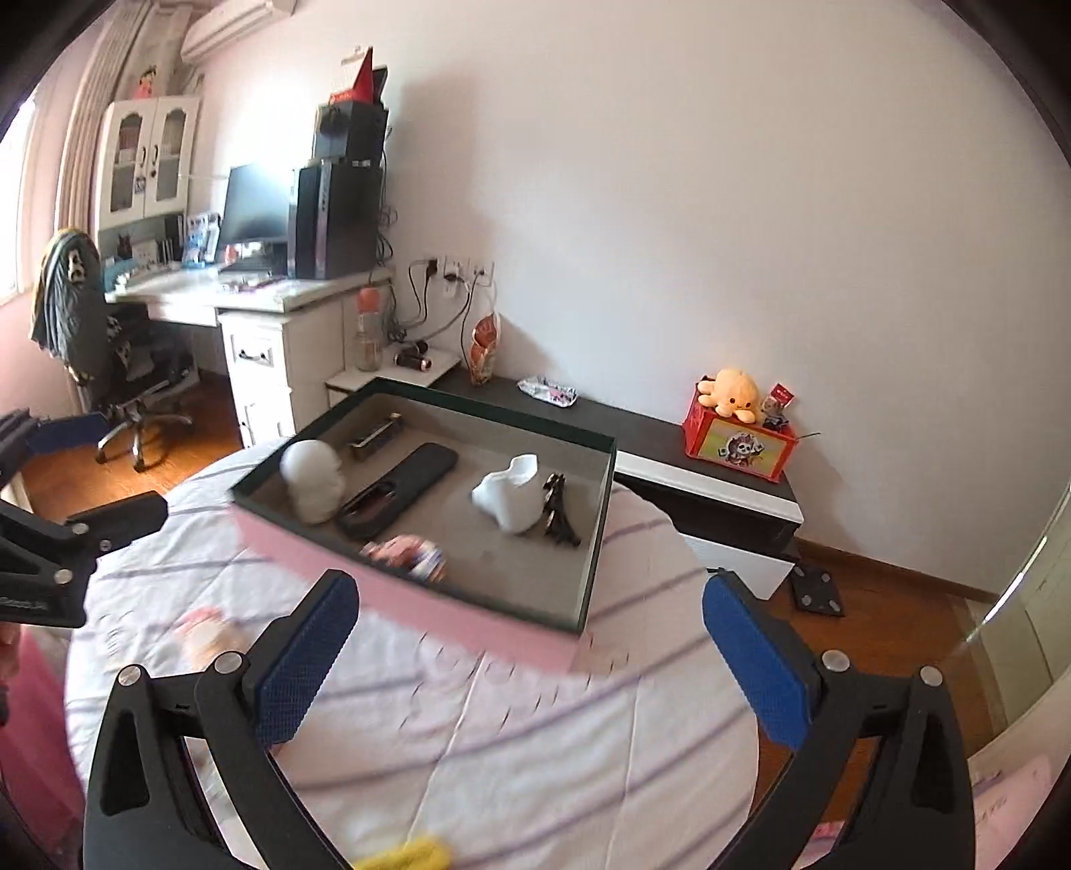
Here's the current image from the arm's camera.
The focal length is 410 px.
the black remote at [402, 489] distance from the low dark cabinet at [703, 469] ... 98.2 cm
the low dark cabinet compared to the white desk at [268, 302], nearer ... The white desk
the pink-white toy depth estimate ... 28.9 cm
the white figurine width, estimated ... 5.6 cm
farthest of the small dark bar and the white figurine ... The small dark bar
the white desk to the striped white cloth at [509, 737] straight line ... 110.3 cm
